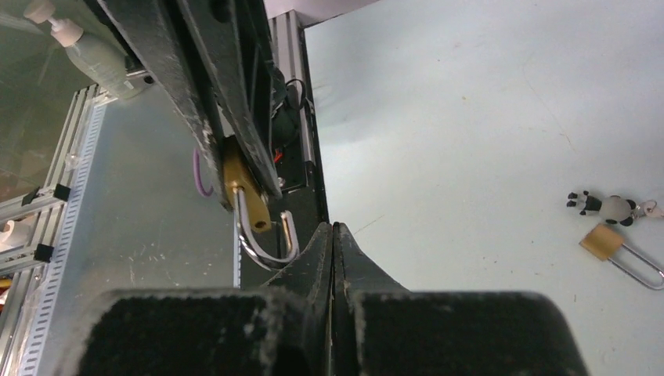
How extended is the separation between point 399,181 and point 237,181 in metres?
0.335

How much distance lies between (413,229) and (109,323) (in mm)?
401

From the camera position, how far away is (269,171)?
5.88 inches

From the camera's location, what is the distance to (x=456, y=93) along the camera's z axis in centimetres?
47.7

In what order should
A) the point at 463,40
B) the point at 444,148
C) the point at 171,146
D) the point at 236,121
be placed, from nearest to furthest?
the point at 236,121
the point at 444,148
the point at 463,40
the point at 171,146

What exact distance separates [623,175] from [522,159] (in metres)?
0.100

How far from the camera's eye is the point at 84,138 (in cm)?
72.0

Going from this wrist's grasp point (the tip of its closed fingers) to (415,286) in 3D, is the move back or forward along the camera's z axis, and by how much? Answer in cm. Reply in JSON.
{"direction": "forward", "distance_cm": 23.6}

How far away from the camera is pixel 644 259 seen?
326mm

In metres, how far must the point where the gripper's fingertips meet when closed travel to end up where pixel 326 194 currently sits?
0.329

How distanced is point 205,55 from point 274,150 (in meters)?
0.387

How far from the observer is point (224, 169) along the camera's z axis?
14.1cm

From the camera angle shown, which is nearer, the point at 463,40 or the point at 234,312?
the point at 234,312

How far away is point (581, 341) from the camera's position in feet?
1.039

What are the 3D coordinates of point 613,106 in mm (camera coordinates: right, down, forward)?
(335, -100, 400)

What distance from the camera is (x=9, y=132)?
163.0 cm

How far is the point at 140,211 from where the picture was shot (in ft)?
1.882

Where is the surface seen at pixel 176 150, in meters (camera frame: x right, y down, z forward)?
(-0.288, -0.072, 0.611)

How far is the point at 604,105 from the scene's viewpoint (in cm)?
40.4

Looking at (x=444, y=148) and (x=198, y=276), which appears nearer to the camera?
(x=444, y=148)

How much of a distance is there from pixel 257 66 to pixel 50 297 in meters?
0.630

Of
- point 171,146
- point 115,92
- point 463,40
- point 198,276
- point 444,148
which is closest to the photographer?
point 444,148

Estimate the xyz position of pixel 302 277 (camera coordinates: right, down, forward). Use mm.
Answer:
(-8, 22, 84)

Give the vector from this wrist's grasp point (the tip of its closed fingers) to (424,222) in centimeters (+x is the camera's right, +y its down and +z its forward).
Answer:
(11.0, 2.3, 26.4)

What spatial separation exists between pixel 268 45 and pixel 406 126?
0.335 meters

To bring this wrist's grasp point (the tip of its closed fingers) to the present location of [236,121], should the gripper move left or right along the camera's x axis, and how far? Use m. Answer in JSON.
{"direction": "left", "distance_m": 0.040}

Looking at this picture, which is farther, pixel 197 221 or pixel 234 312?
pixel 197 221
